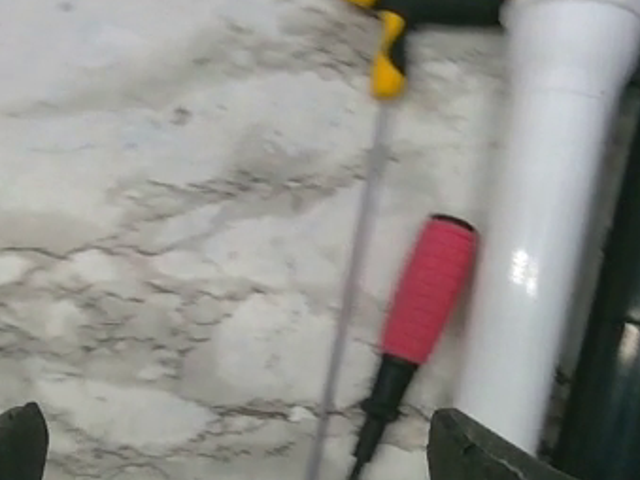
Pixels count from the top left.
**Question:** If the gripper slid straight sideways into the white microphone at pixel (555, 191), which side of the white microphone at pixel (555, 191), as the camera sees it, would take the hit, right or left?
Options: right | left
**Answer:** left

**Question:** If this photo were printed on thin paper and viewed through the back against a light, would the red-handled screwdriver at pixel (427, 291) appear to the right or left of the white microphone at pixel (555, 191)?
Options: left | right
**Answer:** right

**Question:** For someone behind the camera facing the same way, is the red-handled screwdriver at pixel (427, 291) on their right-hand side?
Options: yes | no
**Answer:** yes

